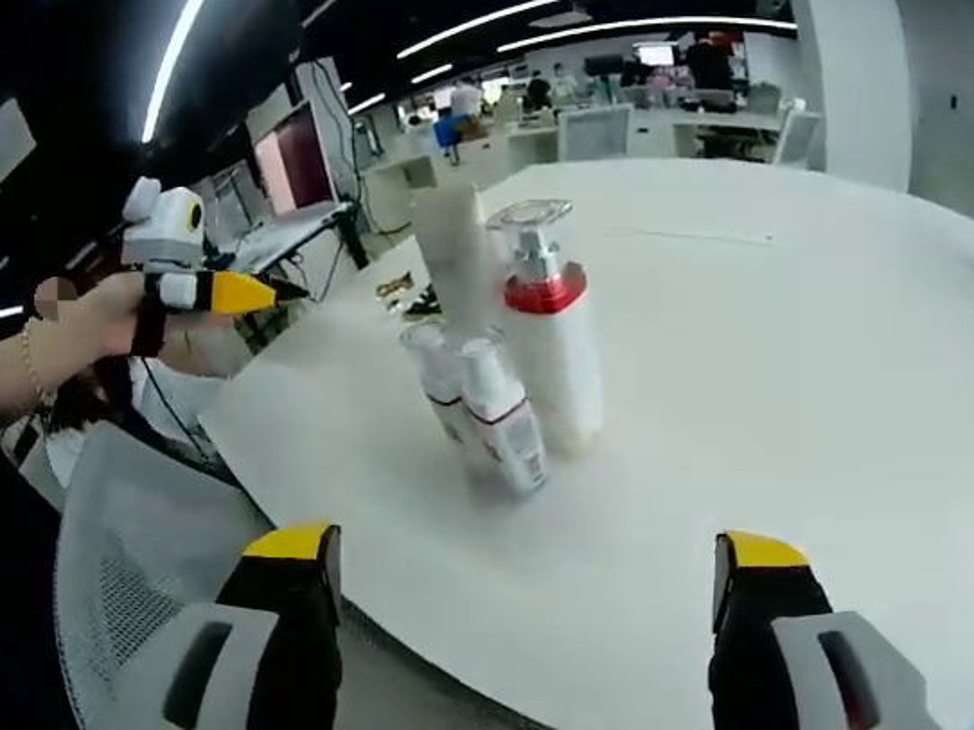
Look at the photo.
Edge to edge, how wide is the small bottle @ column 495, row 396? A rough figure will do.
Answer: 0.03 m
